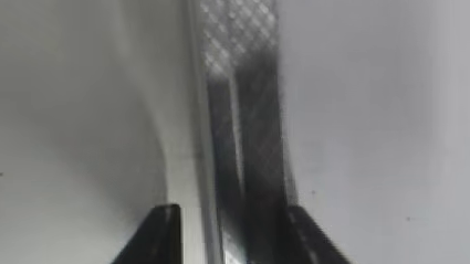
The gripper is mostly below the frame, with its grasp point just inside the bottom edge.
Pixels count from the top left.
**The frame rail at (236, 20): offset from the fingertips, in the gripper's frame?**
right by 0.3 centimeters / up by 5.2 centimeters / forward by 0.7 centimeters

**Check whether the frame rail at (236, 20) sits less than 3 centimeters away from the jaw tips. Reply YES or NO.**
NO

